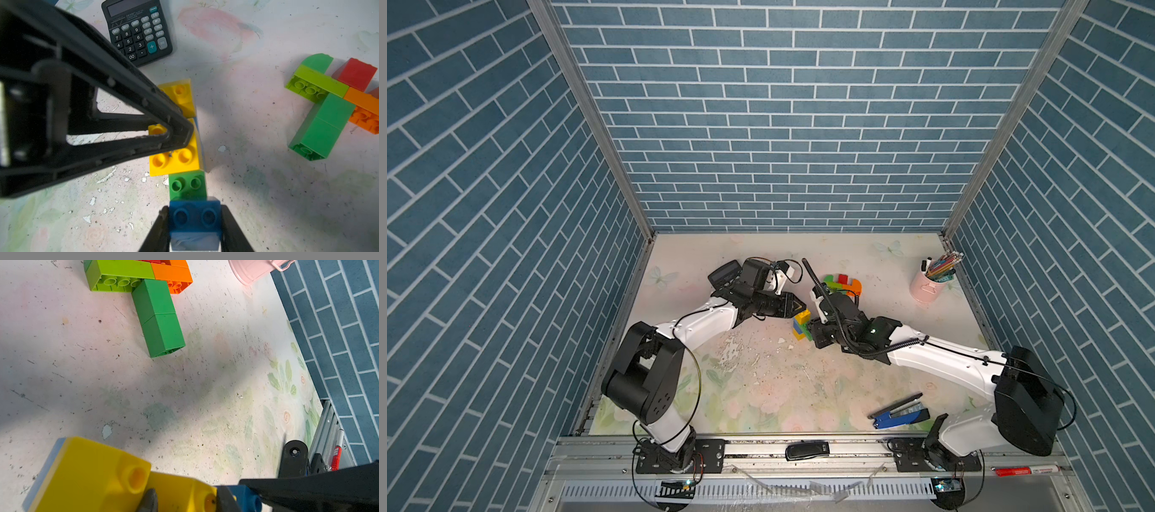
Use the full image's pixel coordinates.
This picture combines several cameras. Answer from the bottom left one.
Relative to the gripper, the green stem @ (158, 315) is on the left.
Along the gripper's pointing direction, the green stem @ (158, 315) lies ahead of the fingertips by 6.8 in.
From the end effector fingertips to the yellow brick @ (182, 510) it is 0.6 in.
